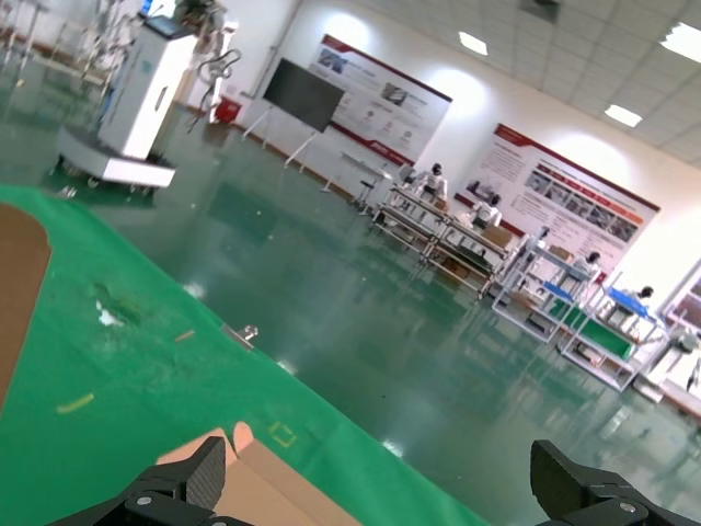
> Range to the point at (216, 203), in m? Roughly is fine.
Roughly 3.98 m from the viewpoint.
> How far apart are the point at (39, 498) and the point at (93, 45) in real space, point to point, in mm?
Roughly 6171 mm in a straight line.
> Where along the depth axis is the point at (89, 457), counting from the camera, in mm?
About 453 mm.
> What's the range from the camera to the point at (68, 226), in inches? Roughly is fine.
Estimated at 33 in.
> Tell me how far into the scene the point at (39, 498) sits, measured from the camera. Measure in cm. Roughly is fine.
Looks like 39 cm.
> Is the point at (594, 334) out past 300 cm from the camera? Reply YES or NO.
YES
